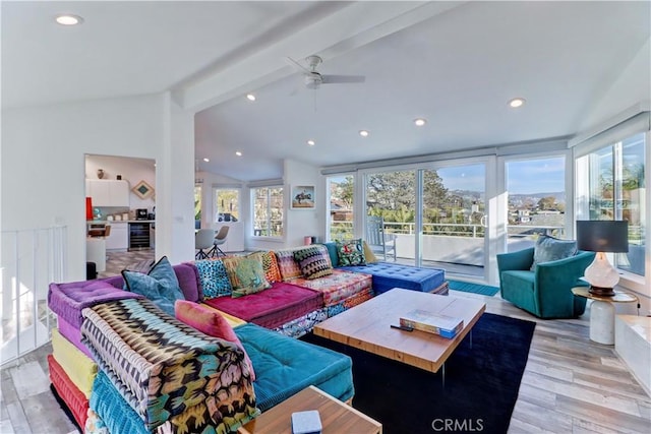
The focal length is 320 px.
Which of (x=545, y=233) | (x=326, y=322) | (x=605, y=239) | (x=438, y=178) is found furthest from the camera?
(x=438, y=178)

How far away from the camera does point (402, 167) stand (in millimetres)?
6113

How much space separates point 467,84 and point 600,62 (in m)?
1.11

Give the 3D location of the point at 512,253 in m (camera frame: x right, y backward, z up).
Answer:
(2.57, -4.38, -0.50)

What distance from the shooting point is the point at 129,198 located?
28.8 ft

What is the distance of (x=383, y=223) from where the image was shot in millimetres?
6512

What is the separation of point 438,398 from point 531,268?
3023 millimetres

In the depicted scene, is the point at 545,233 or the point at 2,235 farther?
the point at 545,233

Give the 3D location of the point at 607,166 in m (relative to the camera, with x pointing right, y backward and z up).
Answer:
(3.55, -3.99, 0.64)

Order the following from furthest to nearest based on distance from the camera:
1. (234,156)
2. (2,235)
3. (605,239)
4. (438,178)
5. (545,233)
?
(234,156), (438,178), (545,233), (2,235), (605,239)

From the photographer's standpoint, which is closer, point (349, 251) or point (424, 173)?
point (349, 251)

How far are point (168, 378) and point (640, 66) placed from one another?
4148 millimetres

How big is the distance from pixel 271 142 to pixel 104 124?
266cm

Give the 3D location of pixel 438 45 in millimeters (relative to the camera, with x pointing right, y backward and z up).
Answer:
(1020, -2857, 1546)

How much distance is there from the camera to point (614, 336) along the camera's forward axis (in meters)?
2.83

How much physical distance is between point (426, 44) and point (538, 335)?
2994 mm

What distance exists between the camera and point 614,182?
12.5 ft

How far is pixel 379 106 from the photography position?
4172mm

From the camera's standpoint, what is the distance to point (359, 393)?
2.15m

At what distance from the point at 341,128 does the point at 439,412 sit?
4.07 m

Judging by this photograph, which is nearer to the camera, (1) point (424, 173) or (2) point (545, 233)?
(2) point (545, 233)

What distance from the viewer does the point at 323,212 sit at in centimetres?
763

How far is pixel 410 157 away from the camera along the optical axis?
236 inches
